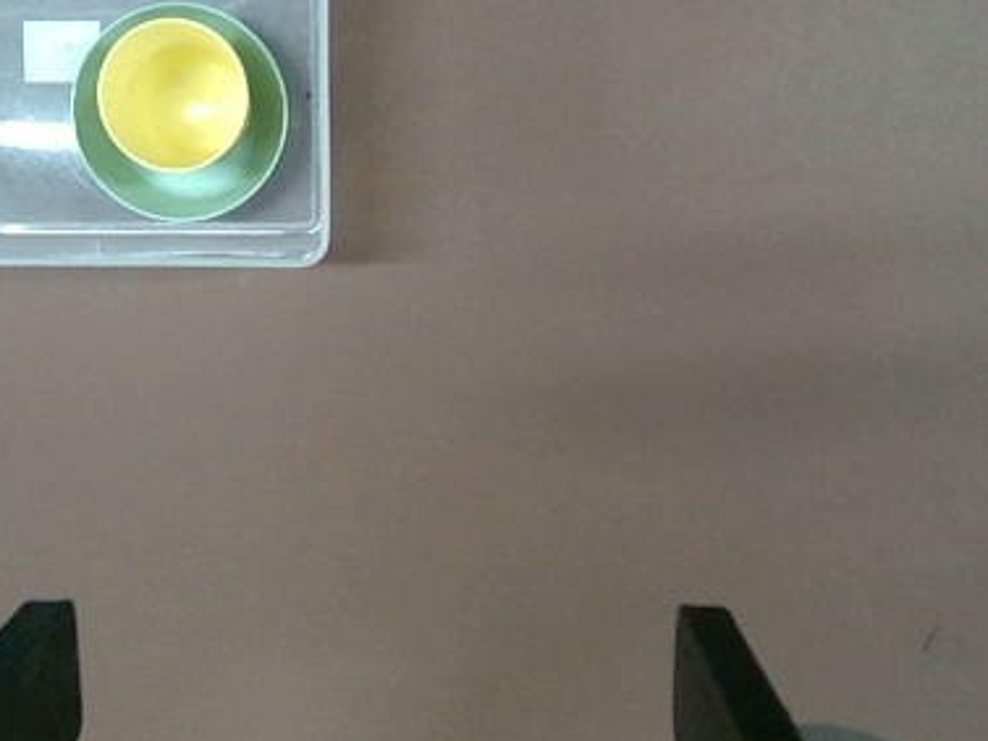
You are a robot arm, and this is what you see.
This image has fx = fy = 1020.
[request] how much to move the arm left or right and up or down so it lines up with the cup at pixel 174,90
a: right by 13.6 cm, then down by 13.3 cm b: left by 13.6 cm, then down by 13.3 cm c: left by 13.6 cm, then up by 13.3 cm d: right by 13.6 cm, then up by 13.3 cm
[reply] c
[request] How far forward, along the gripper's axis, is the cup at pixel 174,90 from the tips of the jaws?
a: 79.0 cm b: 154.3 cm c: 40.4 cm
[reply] c
